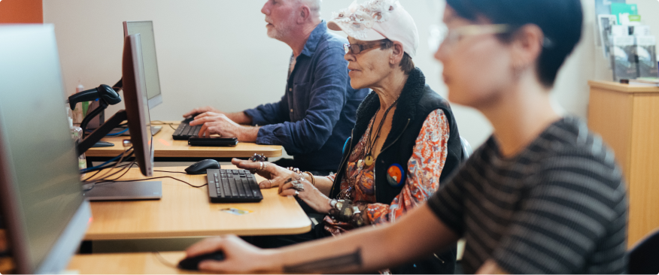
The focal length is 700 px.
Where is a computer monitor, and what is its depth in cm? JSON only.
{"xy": [135, 128], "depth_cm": 151.4}
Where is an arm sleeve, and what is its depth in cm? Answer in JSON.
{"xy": [419, 170], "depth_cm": 160.5}
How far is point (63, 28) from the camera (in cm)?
293.6
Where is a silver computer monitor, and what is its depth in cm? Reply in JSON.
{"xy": [147, 58], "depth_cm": 245.5}
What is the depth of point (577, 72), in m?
3.306
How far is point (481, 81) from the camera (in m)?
1.089
